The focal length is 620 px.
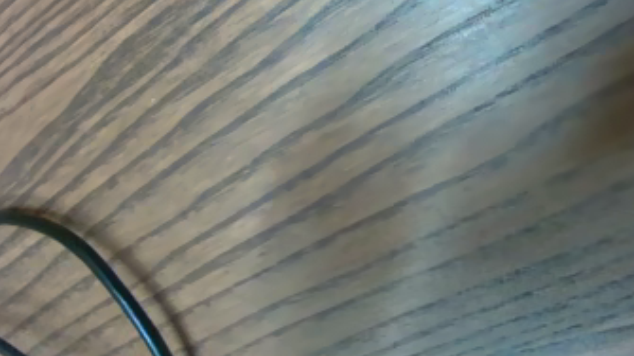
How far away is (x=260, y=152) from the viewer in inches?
6.54

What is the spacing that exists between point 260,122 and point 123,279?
0.241ft

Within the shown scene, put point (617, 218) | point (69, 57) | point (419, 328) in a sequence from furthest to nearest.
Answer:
1. point (69, 57)
2. point (419, 328)
3. point (617, 218)

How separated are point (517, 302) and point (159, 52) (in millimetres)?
115

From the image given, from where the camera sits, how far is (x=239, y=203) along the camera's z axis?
6.81 inches

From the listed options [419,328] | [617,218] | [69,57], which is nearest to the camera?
[617,218]

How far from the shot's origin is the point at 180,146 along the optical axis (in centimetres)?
17.6

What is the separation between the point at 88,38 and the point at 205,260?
7.3 centimetres

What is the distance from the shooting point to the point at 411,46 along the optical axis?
0.472 ft

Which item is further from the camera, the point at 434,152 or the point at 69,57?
the point at 69,57

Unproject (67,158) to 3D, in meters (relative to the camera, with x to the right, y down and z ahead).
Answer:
(-0.078, -0.006, 0.193)

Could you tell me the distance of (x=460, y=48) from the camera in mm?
140

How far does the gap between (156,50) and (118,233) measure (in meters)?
0.060

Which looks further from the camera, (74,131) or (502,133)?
(74,131)

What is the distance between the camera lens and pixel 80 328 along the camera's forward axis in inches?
8.24

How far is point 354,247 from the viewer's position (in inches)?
6.40

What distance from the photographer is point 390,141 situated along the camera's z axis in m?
0.152

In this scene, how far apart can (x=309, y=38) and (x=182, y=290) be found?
87mm

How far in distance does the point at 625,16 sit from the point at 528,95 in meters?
0.025

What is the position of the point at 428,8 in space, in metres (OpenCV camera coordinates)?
(0.026, -0.039, 0.140)

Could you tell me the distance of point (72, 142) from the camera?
0.625 ft

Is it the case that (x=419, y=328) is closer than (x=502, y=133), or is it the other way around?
(x=502, y=133)

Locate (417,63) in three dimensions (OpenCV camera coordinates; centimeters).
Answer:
(2.4, -2.7, 14.5)
